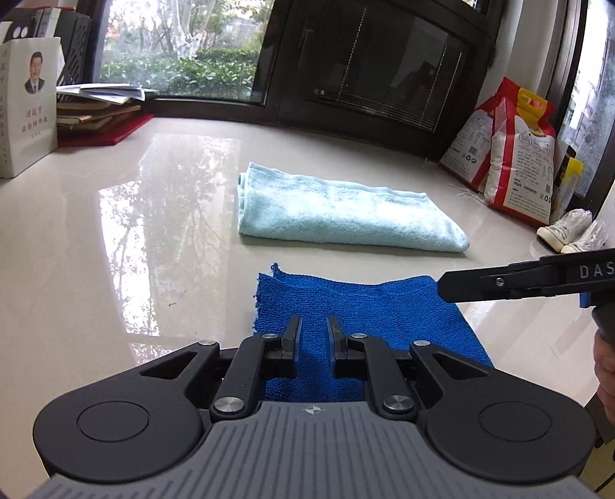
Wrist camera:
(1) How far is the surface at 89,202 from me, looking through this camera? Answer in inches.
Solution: 10.4 in
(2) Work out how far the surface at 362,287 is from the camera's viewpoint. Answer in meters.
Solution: 0.235 m
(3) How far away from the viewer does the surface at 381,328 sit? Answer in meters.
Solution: 0.198 m
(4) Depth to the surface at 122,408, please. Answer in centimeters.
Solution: 4.9 cm
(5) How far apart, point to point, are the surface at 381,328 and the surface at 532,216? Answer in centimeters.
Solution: 70.9 cm
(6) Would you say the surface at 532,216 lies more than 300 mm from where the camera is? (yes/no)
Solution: yes
